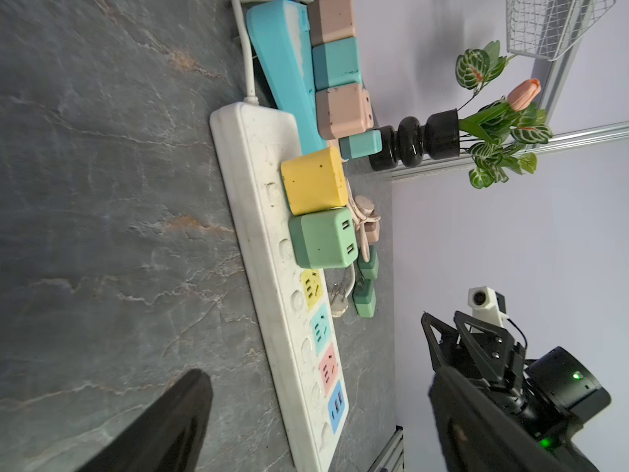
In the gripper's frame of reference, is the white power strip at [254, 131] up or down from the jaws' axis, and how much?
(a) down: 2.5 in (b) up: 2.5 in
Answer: b
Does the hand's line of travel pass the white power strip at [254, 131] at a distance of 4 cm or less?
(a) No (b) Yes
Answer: a
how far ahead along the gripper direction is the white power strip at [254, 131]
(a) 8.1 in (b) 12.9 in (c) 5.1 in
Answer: c
